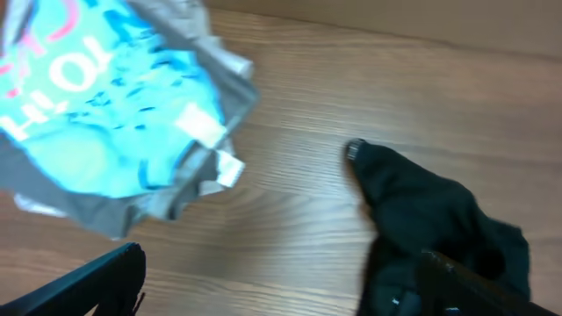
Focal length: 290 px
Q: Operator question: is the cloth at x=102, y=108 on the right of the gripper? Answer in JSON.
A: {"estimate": false}
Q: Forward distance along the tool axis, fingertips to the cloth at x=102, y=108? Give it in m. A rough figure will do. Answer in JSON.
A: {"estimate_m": 0.22}
